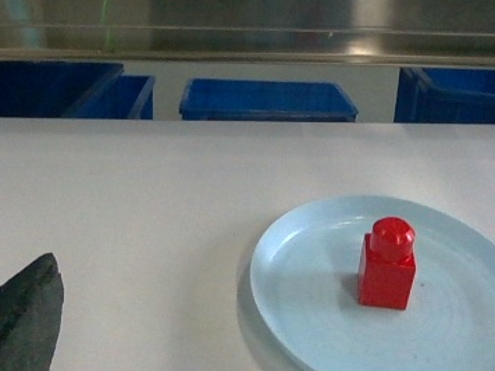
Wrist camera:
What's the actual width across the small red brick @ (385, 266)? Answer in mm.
33 millimetres.
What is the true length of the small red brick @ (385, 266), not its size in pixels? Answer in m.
0.060 metres.
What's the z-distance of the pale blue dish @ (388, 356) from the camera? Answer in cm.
33.1 centimetres.
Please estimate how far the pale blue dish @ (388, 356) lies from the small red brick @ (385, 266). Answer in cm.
5.3 centimetres.
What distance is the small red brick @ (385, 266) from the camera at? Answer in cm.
34.5 centimetres.
